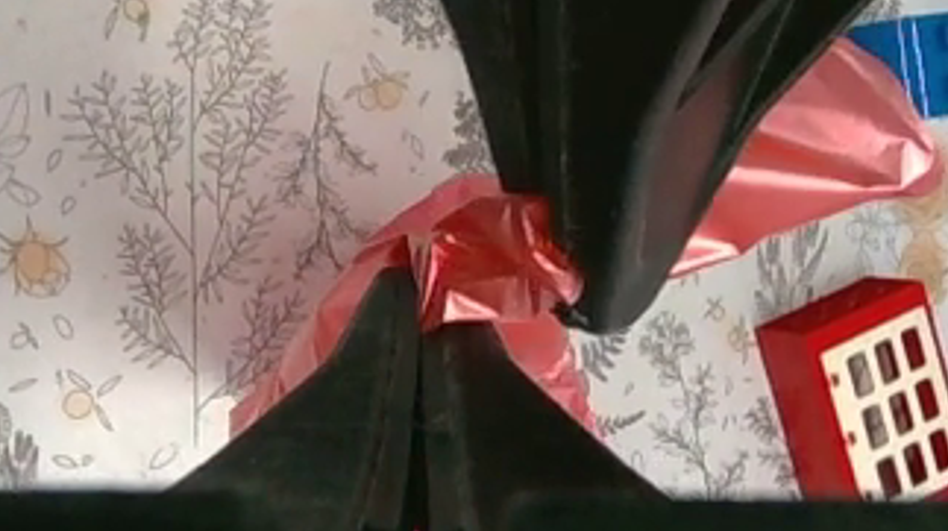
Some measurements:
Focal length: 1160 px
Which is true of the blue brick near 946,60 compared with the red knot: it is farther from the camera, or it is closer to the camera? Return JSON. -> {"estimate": "farther"}
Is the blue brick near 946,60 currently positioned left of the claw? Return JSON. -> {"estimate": false}
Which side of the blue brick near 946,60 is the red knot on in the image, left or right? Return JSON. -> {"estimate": "left"}
